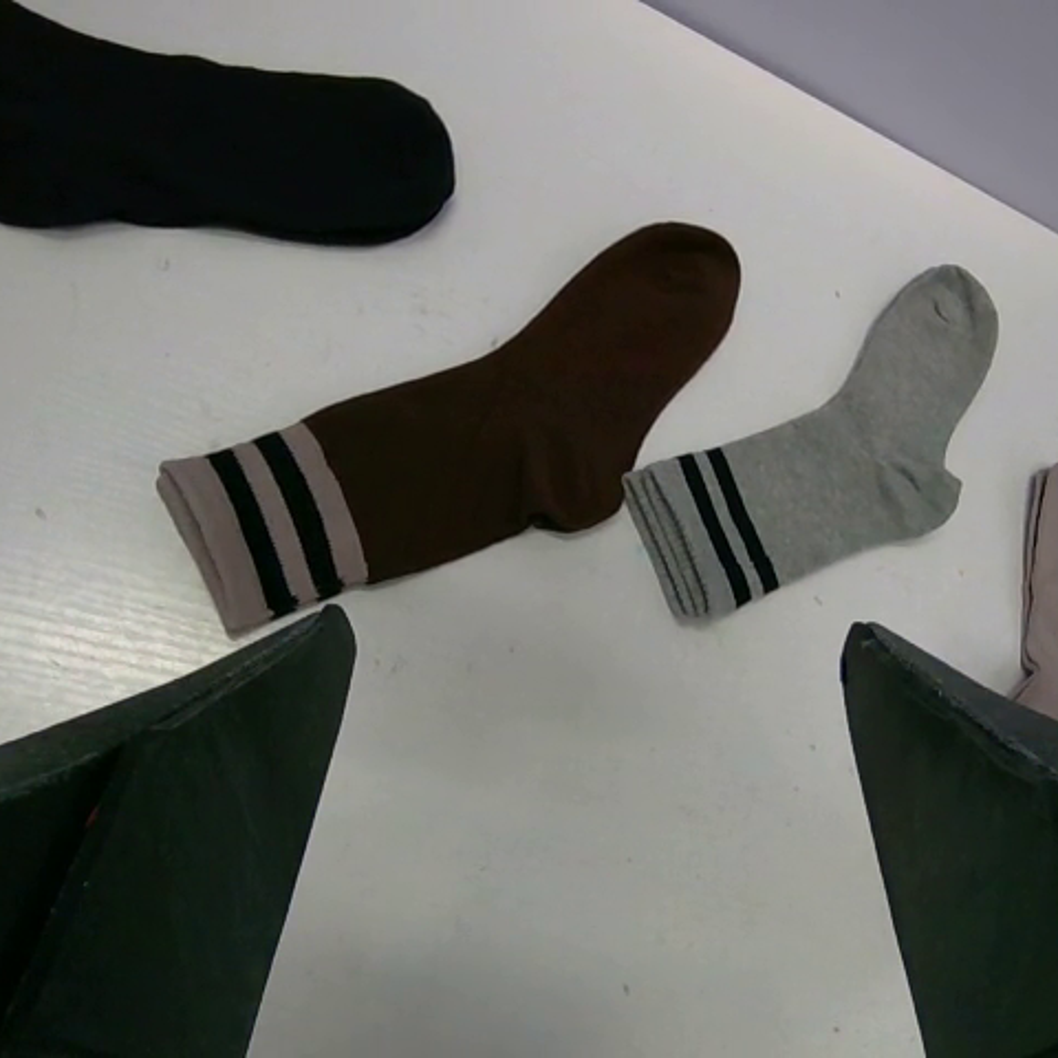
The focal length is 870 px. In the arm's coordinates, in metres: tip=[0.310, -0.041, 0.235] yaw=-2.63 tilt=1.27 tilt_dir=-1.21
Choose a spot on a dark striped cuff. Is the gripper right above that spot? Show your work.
Dark striped cuff: at (258, 508)
Spot straight below the gripper: (368, 753)
Gap right in the picture ≈ -0.055 m
Gap up in the picture ≈ 0.090 m
Picture right, in the arm's axes = (cos(yaw), sin(yaw)) = (cos(-2.63), sin(-2.63)) = (-0.872, -0.490)
Picture up, in the arm's axes = (-sin(yaw), cos(yaw)) = (0.490, -0.872)
Move = gap right · picture right + gap up · picture up = -0.055 · (-0.872, -0.490) + 0.090 · (0.490, -0.872) = (0.092, -0.052) m
Target = tip + move = (0.310, -0.041) + (0.092, -0.052) = (0.402, -0.093) m
Length of the move = √(0.092² + (-0.052)²) = 0.106 m
Lined up (within 0.02 m)? 0.106 ≥ 0.02, so no
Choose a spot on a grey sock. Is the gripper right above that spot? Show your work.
Grey sock: at (748, 516)
Spot straight below the gripper: (368, 753)
Gap right in the picture ≈ 0.172 m
Gap up in the picture ≈ 0.127 m
Picture right, in the arm's axes = (cos(yaw), sin(yaw)) = (cos(-2.63), sin(-2.63)) = (-0.872, -0.490)
Picture up, in the arm's axes = (-sin(yaw), cos(yaw)) = (0.490, -0.872)
Move = gap right · picture right + gap up · picture up = 0.172 · (-0.872, -0.490) + 0.127 · (0.490, -0.872) = (-0.088, -0.195) m
Target = tip + move = (0.310, -0.041) + (-0.088, -0.195) = (0.222, -0.236) m
Length of the move = √((-0.088)² + (-0.195)²) = 0.214 m
Lined up (within 0.02 m)? 0.214 ≥ 0.02, so no
